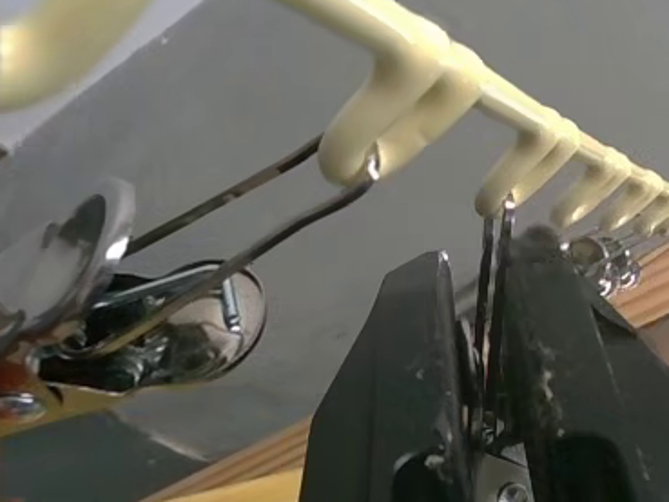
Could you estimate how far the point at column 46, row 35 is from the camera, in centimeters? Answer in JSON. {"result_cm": 6.9}
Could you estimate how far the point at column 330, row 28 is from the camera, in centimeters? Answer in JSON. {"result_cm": 7.7}
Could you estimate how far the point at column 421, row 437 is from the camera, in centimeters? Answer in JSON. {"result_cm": 6.6}
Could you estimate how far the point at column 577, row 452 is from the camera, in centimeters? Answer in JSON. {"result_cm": 6.1}
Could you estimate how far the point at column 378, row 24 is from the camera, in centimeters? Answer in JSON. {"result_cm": 7.8}
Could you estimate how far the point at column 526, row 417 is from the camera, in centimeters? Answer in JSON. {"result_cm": 6.6}
